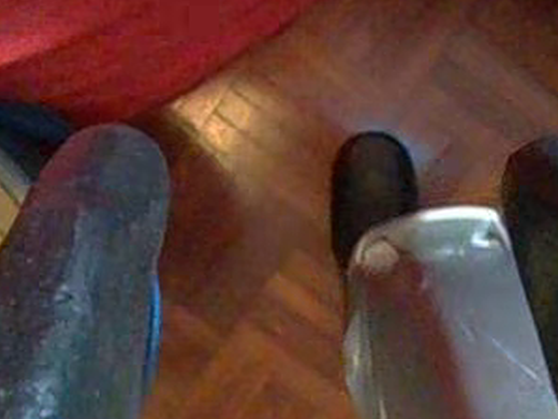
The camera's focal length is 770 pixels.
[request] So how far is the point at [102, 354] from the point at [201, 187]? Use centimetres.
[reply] About 58.7 cm
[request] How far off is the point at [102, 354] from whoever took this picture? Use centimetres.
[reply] About 6.7 cm
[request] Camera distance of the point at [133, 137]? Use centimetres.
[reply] About 9.7 cm
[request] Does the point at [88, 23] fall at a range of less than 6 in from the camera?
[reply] No
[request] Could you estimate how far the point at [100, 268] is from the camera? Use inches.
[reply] About 2.8 in
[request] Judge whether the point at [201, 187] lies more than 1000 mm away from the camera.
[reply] No
